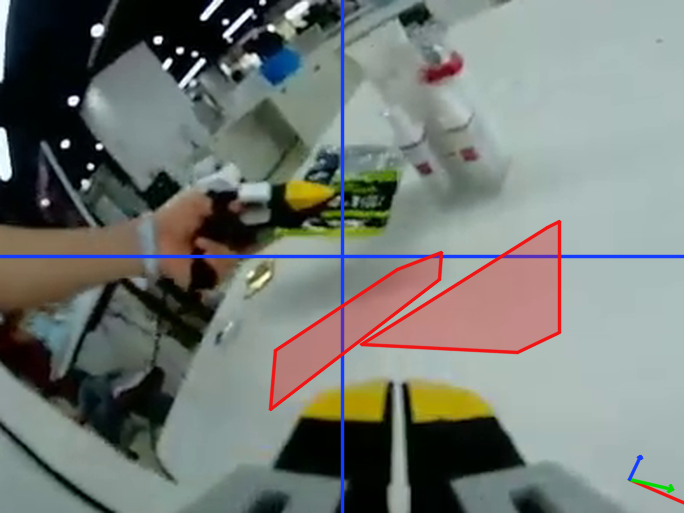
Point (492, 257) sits 28 cm from the camera.
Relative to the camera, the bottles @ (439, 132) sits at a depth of 31 cm.
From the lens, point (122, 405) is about 123 cm away.
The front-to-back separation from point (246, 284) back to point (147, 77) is 316 cm.
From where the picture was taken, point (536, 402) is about 19 cm away.
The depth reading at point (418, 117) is 31 cm.
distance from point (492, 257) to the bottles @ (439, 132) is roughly 12 cm
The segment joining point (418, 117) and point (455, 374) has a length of 22 cm.
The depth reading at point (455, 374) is 24 cm.
